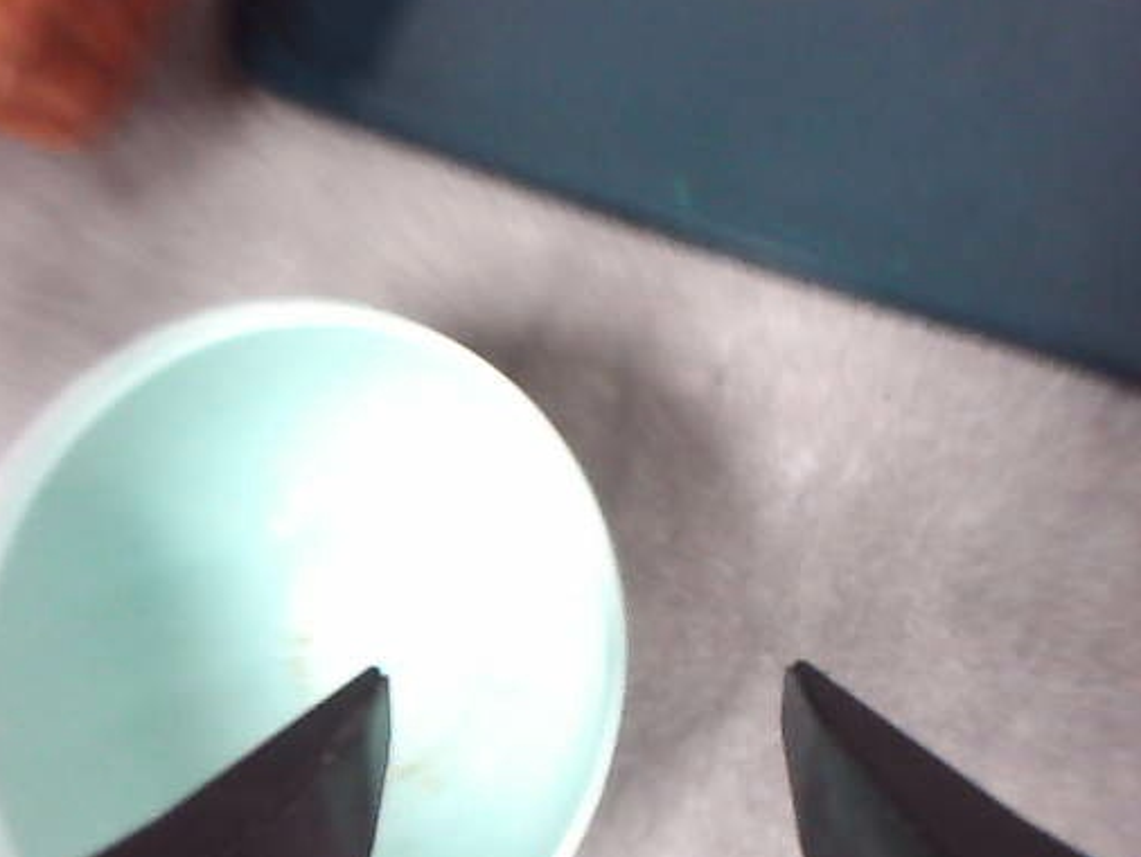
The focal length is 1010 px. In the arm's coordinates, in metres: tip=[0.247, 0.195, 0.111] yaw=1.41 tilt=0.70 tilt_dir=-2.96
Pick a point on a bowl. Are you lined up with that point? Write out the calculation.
Bowl: at (287, 497)
Spot straight below the gripper: (704, 721)
Error right in the picture: about -0.087 m
Error up in the picture: about 0.047 m
Picture right, in the arm's axes = (cos(yaw), sin(yaw)) = (cos(1.41), sin(1.41)) = (0.160, 0.987)
Picture up, in the arm's axes = (-sin(yaw), cos(yaw)) = (-0.987, 0.160)
Move = error right * picture right + error up * picture up = -0.087 * (0.160, 0.987) + 0.047 * (-0.987, 0.160) = (-0.060, -0.078) m
Goal = tip + move = (0.247, 0.195) + (-0.060, -0.078) = (0.187, 0.117) m
Length of the move = sqrt((-0.060)^2 + (-0.078)^2) = 0.098 m
Lined up (within 0.02 m)? 0.098 >= 0.02, so no
